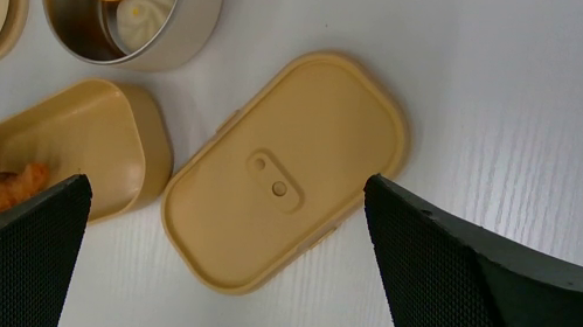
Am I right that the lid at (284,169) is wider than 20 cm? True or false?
false
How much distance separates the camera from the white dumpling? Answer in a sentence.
The picture puts the white dumpling at a depth of 31.1 cm.
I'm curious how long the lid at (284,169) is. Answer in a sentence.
At full length, the lid at (284,169) measures close to 18.4 cm.
